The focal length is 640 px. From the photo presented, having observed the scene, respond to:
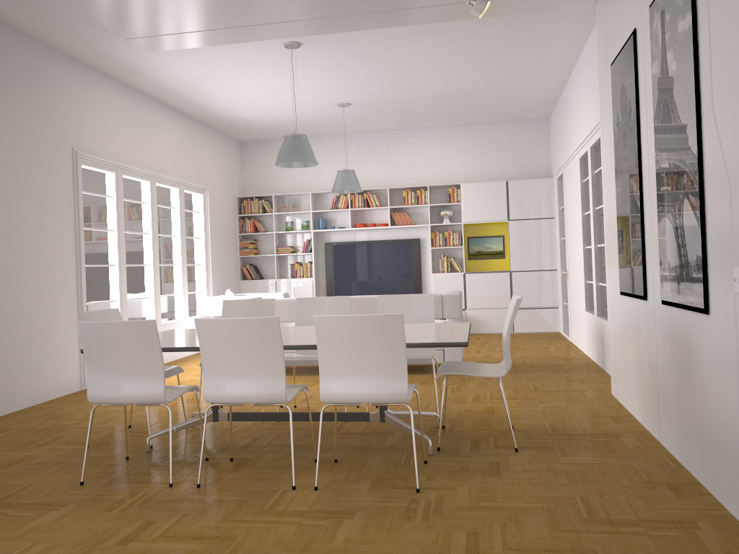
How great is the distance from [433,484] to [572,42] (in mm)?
5334

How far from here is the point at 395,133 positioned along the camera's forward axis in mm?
11047

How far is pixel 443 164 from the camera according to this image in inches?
429

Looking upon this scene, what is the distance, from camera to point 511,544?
2634 millimetres

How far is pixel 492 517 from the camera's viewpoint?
292 cm

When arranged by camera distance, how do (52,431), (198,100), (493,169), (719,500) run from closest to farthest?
(719,500) → (52,431) → (198,100) → (493,169)

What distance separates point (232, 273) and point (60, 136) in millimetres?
4647

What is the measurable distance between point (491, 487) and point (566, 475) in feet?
1.52

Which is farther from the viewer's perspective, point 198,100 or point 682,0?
point 198,100

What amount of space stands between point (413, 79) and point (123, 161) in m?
3.68

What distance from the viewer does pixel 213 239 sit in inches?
399

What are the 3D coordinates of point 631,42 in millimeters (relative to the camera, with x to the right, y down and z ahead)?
(1736, -1466, 4234)

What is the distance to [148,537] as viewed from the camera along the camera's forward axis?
9.34 feet

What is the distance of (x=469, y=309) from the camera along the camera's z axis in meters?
10.5

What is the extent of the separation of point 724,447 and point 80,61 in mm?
6849

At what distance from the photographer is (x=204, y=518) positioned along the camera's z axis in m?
3.05

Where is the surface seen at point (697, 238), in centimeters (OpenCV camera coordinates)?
(159, -12, 311)

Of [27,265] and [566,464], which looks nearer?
[566,464]

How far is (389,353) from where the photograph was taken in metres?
3.31

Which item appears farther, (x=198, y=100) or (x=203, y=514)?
(x=198, y=100)

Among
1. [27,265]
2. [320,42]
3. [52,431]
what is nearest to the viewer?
[52,431]

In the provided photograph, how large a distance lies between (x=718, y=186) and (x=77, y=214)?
5.99 meters

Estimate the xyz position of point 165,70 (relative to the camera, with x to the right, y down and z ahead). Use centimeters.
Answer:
(-233, -221, 730)
